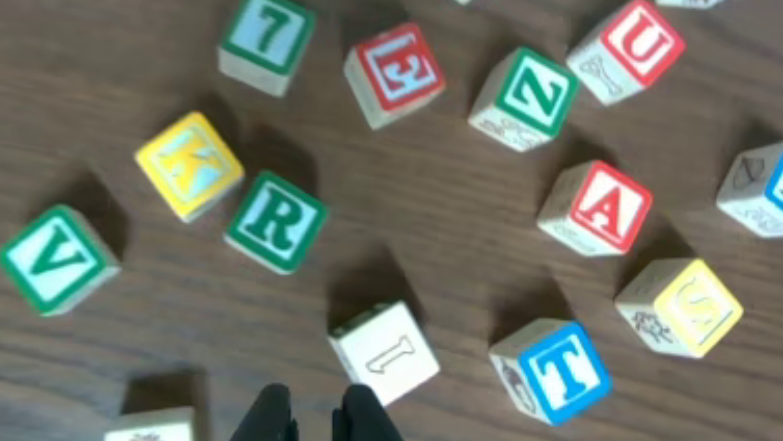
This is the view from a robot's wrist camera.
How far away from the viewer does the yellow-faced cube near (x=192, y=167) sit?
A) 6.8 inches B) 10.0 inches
B

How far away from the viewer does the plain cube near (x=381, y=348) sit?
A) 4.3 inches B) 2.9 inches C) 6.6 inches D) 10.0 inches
D

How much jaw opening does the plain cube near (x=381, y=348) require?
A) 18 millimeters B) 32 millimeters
B

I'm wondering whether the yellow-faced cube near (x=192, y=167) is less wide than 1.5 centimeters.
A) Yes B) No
B

